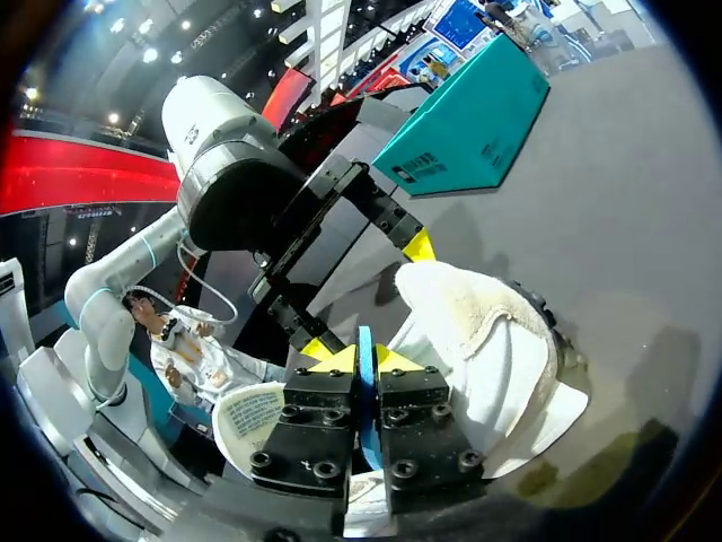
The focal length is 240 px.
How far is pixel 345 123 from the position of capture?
2362mm

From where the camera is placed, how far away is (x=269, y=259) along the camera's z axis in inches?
6.97

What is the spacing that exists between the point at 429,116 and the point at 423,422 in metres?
0.304

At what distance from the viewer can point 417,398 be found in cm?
7.0

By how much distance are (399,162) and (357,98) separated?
2.414 metres

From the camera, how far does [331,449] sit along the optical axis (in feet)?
0.169

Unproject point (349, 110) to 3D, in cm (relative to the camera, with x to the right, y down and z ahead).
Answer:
(-19.1, -167.0, 228.0)

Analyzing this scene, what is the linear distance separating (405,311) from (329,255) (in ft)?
7.598

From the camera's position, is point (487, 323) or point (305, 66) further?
point (305, 66)

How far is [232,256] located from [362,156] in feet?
5.949

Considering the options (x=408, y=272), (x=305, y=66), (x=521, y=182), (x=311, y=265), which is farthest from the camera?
(x=305, y=66)

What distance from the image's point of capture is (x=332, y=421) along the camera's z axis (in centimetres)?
6.2

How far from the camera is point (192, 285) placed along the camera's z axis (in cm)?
262.4

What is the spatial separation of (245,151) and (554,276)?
0.741 feet

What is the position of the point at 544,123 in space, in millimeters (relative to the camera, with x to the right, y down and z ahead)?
(275, -212, 247)

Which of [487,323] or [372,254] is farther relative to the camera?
[372,254]

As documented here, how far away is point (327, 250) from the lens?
8.398ft

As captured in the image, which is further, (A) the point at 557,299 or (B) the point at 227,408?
(A) the point at 557,299

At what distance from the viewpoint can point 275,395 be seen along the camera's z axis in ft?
0.366

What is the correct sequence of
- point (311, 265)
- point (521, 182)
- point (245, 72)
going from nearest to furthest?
point (521, 182) → point (311, 265) → point (245, 72)

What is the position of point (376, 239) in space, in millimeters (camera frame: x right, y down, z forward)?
(28, -58, 670)

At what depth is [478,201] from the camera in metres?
0.311
